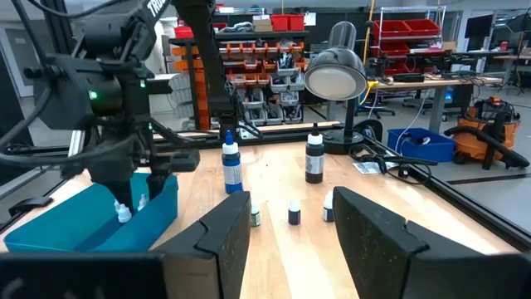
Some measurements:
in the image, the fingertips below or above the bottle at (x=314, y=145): below
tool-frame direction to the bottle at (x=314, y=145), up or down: down
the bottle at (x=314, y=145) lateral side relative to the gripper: right
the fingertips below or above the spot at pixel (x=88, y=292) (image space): above
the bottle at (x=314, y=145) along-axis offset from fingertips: 0.389 m
